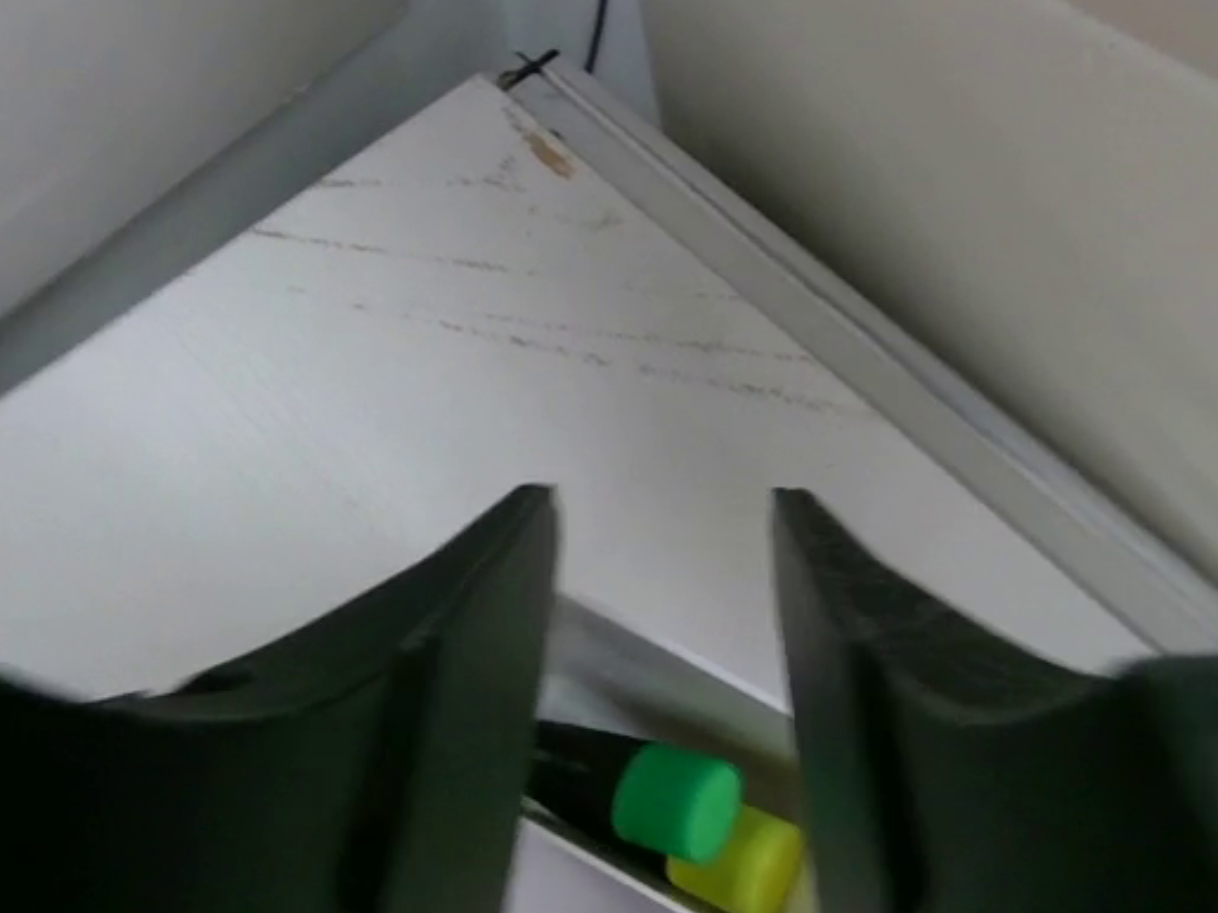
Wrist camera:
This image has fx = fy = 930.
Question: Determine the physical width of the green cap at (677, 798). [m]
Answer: 0.032 m

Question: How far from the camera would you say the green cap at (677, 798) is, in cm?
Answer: 23.6 cm

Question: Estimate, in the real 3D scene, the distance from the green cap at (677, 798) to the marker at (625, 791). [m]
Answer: 0.017 m

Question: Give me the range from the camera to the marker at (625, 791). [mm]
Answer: 245 mm

